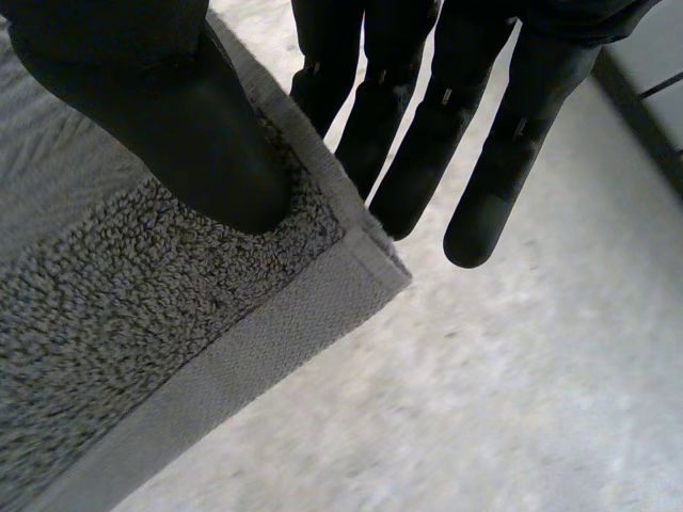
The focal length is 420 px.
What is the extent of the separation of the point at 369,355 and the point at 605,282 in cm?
57.9

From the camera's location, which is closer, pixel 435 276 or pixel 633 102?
pixel 435 276

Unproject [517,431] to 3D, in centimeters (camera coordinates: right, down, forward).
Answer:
(27.2, 27.2, 63.4)

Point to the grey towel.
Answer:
(160, 351)

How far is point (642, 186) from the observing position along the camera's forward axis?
1022mm

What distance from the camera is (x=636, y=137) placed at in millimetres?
1080

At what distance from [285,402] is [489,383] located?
0.327 meters

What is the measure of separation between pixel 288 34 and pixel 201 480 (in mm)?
563

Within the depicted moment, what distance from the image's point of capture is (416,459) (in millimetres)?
545

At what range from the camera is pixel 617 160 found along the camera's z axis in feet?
3.283

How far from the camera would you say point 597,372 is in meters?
0.755

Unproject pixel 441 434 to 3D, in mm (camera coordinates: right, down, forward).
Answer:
(142, 250, 573)

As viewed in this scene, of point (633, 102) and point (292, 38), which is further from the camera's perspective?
point (633, 102)

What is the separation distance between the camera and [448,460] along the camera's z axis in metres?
0.566

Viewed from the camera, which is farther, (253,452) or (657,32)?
(657,32)

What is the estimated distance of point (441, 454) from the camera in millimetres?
564

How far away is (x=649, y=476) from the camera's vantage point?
744 millimetres

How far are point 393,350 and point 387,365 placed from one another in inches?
0.88
